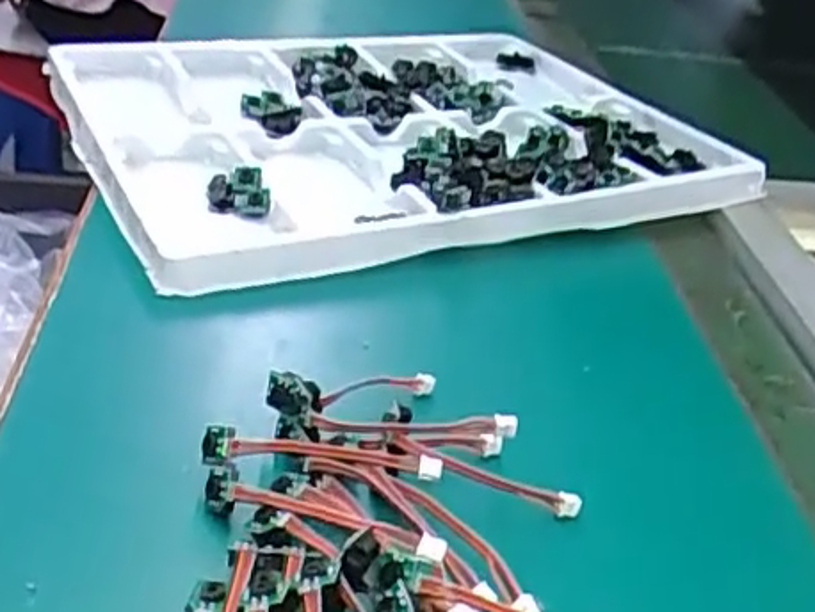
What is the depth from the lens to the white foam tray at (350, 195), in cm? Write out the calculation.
Edges: (96, 191), (766, 163)
Real size across the line of sight: about 41.4 cm
Apparent size = sqrt((766 - 96)^2 + (191 - 163)^2) = 671 px
Focal length: about 1040 px
Distance from the camera = focal length * real size / apparent size = 1040 * 41.4 / 671 = 64.2 cm
